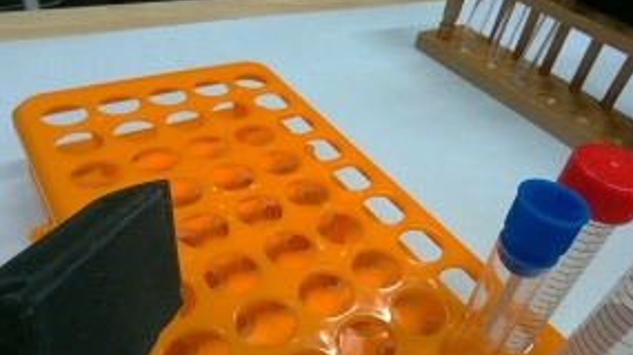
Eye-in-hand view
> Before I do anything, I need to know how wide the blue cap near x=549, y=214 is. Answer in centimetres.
1.4 centimetres
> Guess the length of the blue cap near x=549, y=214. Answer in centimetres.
2.3 centimetres
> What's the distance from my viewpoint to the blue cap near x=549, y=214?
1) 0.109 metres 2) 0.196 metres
1) 0.109 metres
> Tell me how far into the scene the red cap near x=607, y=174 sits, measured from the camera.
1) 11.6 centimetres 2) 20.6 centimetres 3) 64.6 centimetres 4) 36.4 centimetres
1) 11.6 centimetres
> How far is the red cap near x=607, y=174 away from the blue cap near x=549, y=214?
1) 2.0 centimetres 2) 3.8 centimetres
1) 2.0 centimetres
